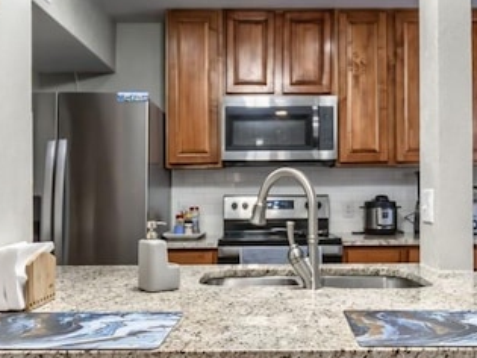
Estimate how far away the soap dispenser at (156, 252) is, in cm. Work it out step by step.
Edge pixels: (158, 221), (158, 293)
Actual size ≈ 20.2 cm
Size in the image = 293 - 221 = 72 px
Focal length ≈ 660 px
Distance = focal length · actual size / size in the image = 660 · 20.2 / 72 = 185.2 cm
